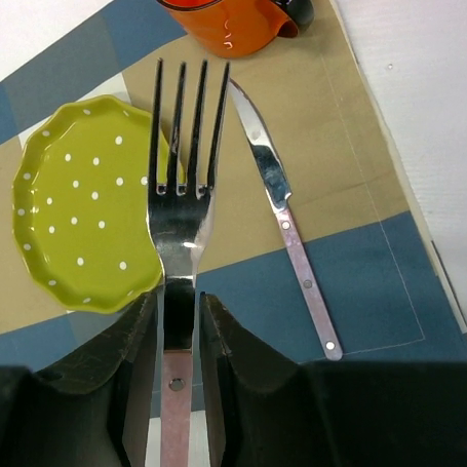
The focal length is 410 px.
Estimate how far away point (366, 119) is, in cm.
27.8
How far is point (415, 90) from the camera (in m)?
0.267
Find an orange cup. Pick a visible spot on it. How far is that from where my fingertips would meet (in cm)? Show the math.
Where the fingertips would meet: pixel (177, 301), depth ~ 14.9 cm
Orange cup: pixel (227, 27), depth ~ 27.1 cm
Forward = object depth - fingertip depth = 27.1 - 14.9 = 12.2 cm
Right of the fingertips ~ 3.4 cm
Down from the fingertips ~ -16.7 cm
Straight-line distance = sqrt(forward**2 + right**2 + down**2) = sqrt(12.2**2 + 3.4**2 + (-16.7)**2) = 21.0 cm
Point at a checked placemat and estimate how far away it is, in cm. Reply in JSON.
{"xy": [365, 267], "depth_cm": 28.0}
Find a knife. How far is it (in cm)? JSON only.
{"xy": [287, 231], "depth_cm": 30.1}
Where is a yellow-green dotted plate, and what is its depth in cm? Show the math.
Pixel: (83, 215)
Edge pixels: (76, 102), (91, 311)
Size in pixels = sqrt((91 - 76)**2 + (311 - 102)**2) = 210 px
Actual size ~ 19.1 cm
Distance = focal length * actual size / size in pixels = 410 * 19.1 / 210 = 37.3 cm
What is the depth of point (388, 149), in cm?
27.2
